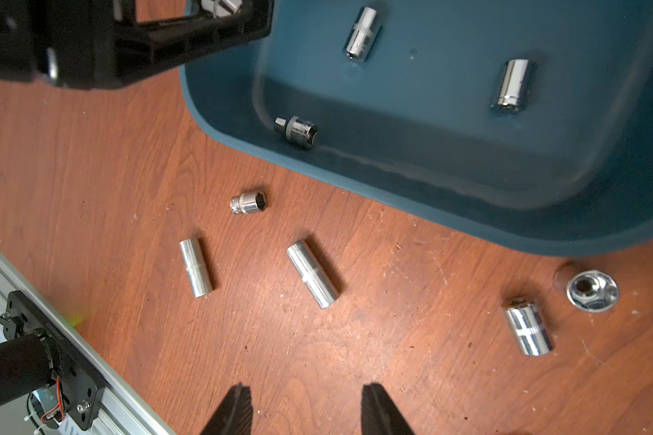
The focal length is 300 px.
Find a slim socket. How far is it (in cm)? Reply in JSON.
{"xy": [192, 254], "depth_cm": 25.7}
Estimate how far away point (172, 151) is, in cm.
27.4
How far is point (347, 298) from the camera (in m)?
0.216
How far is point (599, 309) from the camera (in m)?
0.144
